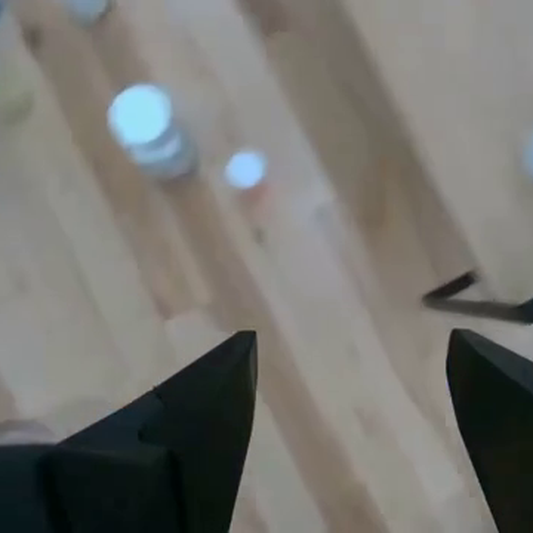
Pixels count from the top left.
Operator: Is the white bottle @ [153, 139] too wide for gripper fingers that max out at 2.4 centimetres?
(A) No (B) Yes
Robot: (B) Yes
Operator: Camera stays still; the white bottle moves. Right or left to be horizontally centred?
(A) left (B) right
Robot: (B) right
